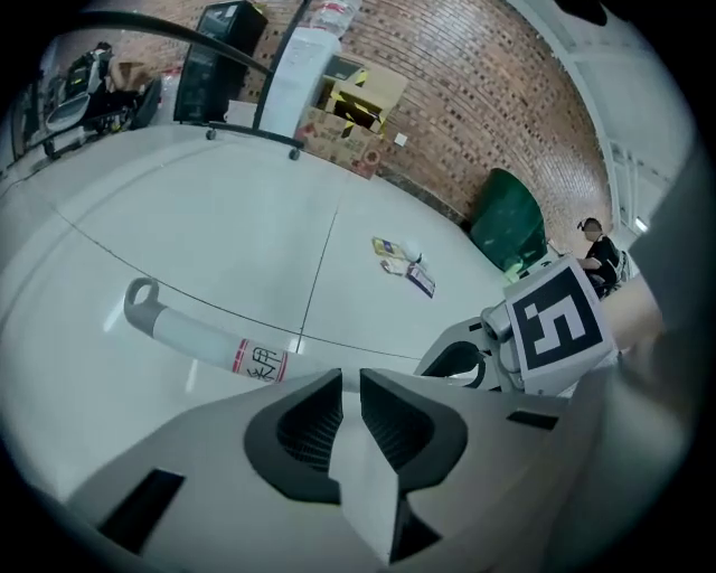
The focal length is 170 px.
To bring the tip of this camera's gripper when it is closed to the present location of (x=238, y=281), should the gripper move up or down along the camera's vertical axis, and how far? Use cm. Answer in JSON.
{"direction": "up", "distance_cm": 4.9}

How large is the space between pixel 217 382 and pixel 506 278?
199.9 cm

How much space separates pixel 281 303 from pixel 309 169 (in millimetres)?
758

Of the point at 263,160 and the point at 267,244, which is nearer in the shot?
the point at 267,244

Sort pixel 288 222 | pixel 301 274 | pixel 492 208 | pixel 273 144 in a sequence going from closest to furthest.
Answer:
pixel 301 274 < pixel 288 222 < pixel 273 144 < pixel 492 208

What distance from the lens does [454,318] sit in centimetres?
40.7

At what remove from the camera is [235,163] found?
491 millimetres

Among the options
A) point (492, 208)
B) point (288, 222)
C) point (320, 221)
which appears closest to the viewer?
point (288, 222)

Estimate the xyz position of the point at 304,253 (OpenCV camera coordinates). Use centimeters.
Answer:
(-9.5, -5.1, 33.1)

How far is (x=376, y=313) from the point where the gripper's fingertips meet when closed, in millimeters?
199

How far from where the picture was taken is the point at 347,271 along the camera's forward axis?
34.9 centimetres

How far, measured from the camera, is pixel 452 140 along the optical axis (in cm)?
113.6

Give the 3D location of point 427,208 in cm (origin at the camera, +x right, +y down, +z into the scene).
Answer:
(70.5, -65.2, 142.5)

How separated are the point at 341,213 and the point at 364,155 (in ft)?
2.577

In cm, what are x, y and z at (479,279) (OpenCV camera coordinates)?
(65.3, 0.2, 74.5)

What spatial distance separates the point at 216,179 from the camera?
1.243ft

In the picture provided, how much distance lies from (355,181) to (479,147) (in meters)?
1.401

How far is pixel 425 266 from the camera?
51.8cm

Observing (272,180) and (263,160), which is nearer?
(272,180)

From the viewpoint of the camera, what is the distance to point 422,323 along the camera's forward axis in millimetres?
338

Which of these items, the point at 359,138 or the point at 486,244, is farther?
the point at 486,244

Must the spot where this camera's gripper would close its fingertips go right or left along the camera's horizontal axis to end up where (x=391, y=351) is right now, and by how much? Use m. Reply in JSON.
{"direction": "right", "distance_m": 0.057}

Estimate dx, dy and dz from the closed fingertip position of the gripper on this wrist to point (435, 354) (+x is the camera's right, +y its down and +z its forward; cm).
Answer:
(8.2, 2.8, 5.1)

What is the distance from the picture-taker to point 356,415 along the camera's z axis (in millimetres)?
180

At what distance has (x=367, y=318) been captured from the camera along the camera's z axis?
289 mm

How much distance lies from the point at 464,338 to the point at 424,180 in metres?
1.749

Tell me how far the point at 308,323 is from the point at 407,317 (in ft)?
0.667
